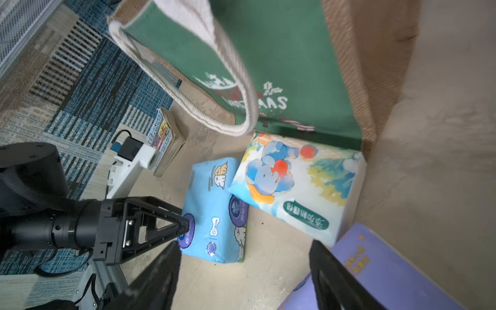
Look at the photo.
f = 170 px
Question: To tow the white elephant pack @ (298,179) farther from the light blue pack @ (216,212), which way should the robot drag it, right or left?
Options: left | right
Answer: right

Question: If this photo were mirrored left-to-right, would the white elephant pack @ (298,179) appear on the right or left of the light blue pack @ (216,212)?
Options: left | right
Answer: left

